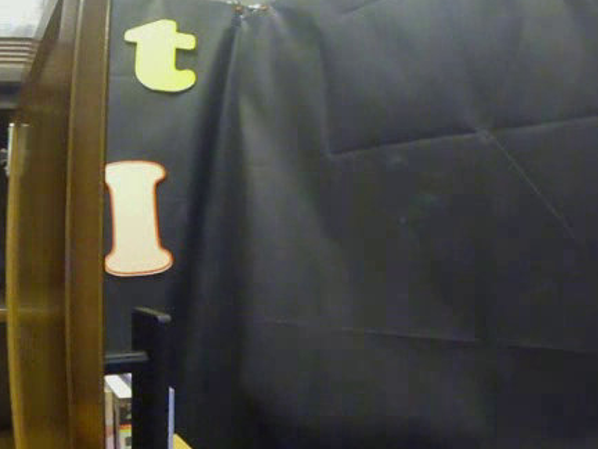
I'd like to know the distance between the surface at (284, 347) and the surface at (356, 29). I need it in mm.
807
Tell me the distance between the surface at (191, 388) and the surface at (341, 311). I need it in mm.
525
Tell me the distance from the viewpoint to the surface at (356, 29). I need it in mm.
938
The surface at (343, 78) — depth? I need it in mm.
940
